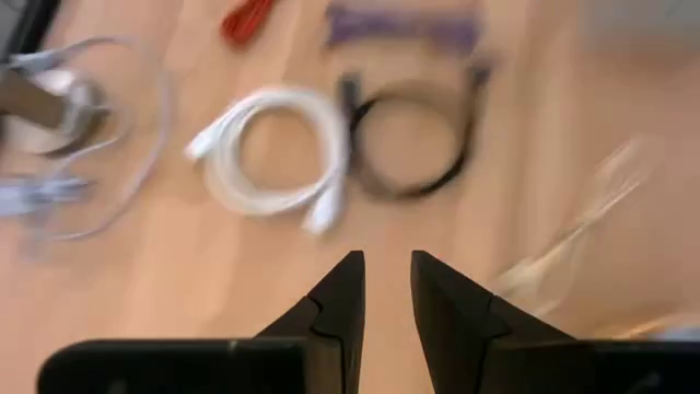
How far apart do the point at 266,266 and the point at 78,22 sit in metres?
0.376

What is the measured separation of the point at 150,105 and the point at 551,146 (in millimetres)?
408

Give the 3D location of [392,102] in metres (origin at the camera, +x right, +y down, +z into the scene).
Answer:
(0.039, -0.097, 0.349)

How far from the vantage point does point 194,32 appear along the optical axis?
39.4cm

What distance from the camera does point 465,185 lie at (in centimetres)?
32.4

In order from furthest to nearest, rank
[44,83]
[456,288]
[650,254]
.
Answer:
1. [44,83]
2. [650,254]
3. [456,288]

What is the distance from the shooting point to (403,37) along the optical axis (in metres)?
0.363

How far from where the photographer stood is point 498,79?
34.2cm

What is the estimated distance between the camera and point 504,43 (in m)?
0.349

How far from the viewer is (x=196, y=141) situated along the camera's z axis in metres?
0.340

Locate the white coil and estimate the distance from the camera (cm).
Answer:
(279, 154), 35.1 cm

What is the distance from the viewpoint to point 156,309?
1.086ft

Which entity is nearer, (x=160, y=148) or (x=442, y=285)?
(x=442, y=285)

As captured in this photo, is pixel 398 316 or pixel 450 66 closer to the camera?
pixel 398 316

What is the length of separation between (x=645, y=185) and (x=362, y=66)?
0.281 m

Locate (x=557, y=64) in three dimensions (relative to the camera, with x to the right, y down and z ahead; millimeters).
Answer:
(197, -132, 339)

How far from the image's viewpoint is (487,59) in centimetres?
34.8

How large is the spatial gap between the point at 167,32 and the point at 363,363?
408mm
